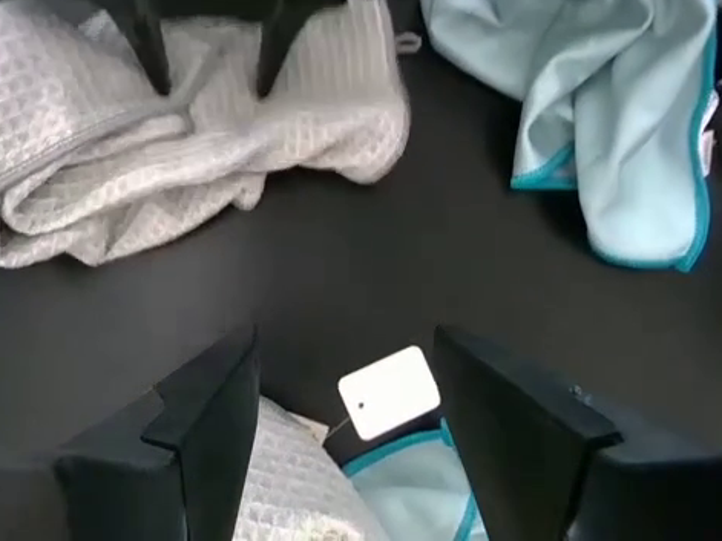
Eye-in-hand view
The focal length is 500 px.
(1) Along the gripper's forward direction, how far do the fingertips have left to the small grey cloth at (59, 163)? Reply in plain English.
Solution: Estimated 0.121 m.
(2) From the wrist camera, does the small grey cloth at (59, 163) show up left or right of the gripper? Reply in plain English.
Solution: The answer is left.
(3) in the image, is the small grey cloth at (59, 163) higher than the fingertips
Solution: Yes.
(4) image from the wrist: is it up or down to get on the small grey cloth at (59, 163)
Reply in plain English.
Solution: Up, in its own frame.
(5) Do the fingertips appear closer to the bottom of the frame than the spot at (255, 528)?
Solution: No.
